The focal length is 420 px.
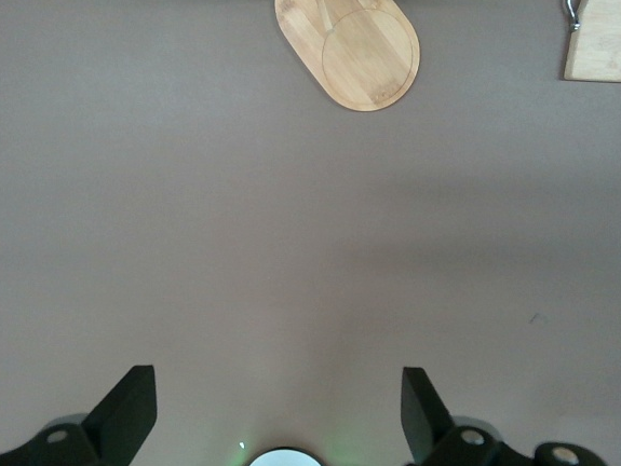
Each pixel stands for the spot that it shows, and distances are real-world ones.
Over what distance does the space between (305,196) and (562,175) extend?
0.368 m

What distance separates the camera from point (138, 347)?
2.195 feet

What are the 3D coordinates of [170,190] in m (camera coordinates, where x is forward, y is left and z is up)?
(0.607, 0.205, 0.062)

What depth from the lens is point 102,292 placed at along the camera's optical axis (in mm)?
646

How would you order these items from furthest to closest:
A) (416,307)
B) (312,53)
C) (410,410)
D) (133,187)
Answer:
(416,307) → (133,187) → (312,53) → (410,410)

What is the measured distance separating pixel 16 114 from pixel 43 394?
1.491 feet

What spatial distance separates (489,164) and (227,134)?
0.373m

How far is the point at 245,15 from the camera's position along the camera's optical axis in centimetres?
54.9

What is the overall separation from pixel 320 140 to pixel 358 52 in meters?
0.125

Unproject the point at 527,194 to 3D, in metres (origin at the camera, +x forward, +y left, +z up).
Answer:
(0.604, -0.313, 0.055)

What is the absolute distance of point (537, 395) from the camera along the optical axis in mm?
683

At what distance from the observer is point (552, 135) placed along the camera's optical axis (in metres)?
0.583

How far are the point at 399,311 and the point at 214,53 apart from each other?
18.10 inches

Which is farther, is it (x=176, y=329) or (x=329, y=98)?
(x=176, y=329)

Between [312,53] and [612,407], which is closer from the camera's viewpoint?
[312,53]

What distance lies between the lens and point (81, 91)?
0.574 metres

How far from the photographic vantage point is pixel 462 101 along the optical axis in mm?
573

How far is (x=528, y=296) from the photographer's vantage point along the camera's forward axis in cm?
64.1

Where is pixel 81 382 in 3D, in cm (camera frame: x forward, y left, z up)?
(68.6, 38.1, -24.9)

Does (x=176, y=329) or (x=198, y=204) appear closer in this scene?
(x=198, y=204)

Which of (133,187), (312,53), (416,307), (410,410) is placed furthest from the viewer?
(416,307)

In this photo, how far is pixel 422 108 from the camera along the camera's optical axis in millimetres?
576

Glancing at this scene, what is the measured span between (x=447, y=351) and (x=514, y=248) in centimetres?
19.0
